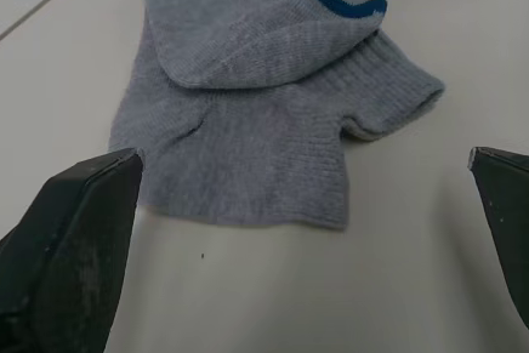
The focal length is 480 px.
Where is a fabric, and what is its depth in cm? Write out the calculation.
Location: (267, 57)
Endpoints: (134, 65), (432, 77)
Apparent size = √((432 - 134)² + (77 - 65)²) = 298 px
True size ≈ 9.5 cm
Depth = focal length × true size / apparent size = 480 × 9.5 / 298 = 15.3 cm
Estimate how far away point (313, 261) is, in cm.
11.5
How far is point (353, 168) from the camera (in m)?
0.129
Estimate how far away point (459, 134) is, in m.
0.130
